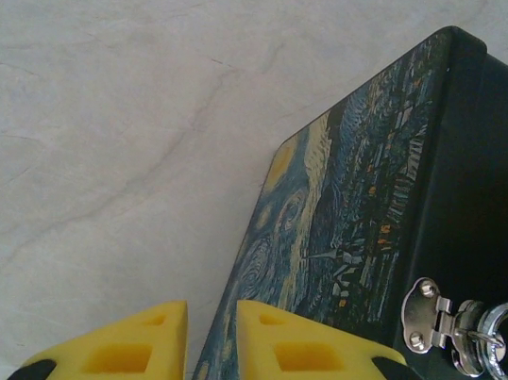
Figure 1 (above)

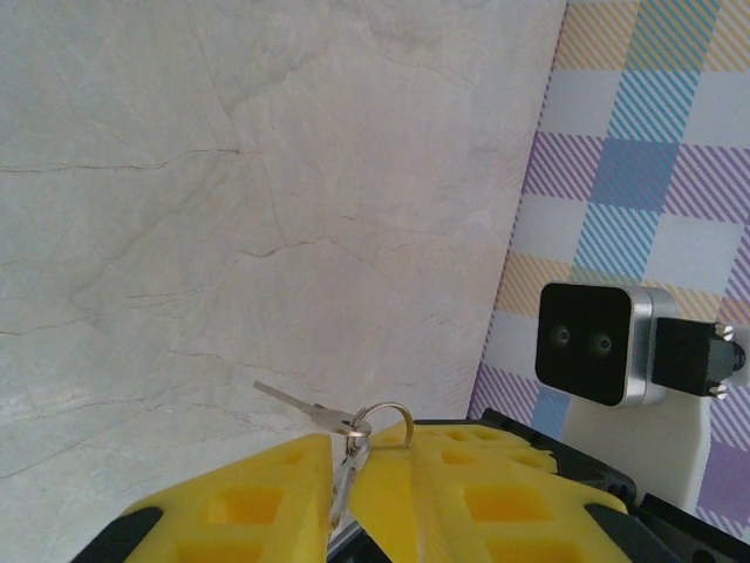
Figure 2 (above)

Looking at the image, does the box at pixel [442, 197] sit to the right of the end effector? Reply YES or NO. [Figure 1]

YES.

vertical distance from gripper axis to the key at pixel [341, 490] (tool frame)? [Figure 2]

Down 3.1 cm.

